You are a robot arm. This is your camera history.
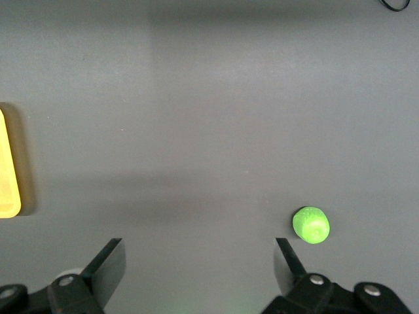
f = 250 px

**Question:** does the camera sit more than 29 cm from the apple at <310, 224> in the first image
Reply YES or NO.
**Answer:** YES.

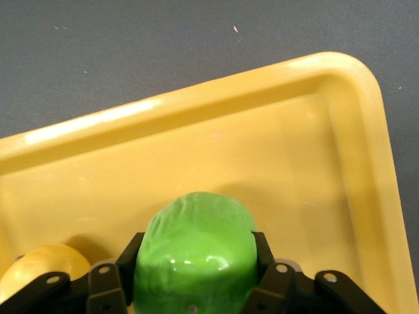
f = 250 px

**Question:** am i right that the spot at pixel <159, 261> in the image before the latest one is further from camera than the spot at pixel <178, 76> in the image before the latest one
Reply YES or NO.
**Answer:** YES.

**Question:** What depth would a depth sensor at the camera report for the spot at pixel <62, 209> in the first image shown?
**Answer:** 59.9 cm.

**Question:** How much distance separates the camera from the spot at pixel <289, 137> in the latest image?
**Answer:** 19.9 cm.

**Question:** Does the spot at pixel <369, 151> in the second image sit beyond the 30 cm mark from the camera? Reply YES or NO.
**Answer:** NO.

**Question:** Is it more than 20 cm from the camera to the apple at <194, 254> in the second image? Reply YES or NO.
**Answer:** NO.

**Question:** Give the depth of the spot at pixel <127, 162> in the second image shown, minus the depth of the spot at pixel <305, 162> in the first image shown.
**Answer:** -37.1 cm.

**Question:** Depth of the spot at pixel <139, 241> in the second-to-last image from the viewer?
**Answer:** 61.5 cm.

